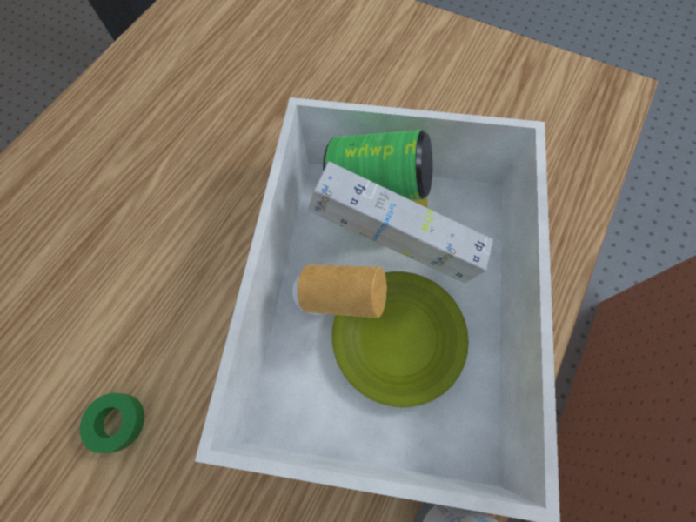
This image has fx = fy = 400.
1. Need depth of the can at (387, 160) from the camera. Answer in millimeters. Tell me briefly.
Maybe 412 mm.
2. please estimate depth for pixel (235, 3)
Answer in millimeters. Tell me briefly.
Close to 725 mm.
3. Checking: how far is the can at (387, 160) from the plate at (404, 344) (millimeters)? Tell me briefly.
roughly 217 mm
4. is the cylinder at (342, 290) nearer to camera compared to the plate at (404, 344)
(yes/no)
Yes.
